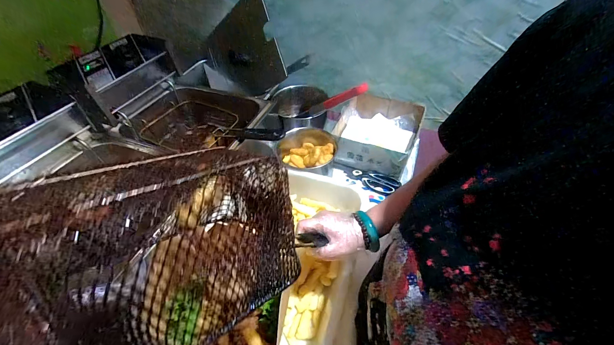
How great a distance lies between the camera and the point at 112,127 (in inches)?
25.60

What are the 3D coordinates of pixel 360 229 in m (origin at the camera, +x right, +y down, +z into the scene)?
(0.084, 0.090, 0.419)

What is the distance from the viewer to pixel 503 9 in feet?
1.80

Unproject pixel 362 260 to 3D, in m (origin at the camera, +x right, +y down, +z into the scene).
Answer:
(0.094, 0.149, 0.455)

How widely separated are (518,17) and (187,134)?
851 mm

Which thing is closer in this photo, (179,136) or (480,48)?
(480,48)

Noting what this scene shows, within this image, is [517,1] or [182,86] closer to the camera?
[517,1]

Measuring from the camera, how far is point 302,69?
821mm

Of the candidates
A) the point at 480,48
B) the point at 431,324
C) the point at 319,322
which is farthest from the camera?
the point at 480,48

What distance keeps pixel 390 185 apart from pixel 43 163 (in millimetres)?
762

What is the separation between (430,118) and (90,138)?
883 mm

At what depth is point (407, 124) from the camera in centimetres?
76.1

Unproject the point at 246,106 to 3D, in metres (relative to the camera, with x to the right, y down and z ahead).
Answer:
(-0.192, -0.207, 0.843)

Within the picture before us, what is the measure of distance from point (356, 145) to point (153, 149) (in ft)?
1.60

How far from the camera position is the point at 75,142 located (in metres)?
0.60

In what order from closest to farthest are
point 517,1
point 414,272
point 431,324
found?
point 431,324, point 414,272, point 517,1

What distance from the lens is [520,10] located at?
53.7 cm

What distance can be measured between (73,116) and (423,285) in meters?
0.76

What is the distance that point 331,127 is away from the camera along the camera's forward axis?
927mm

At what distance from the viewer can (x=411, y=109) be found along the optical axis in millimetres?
771

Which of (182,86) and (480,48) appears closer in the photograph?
(480,48)

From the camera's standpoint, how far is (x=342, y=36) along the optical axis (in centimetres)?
76.6

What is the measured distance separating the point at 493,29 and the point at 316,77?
1.493 feet
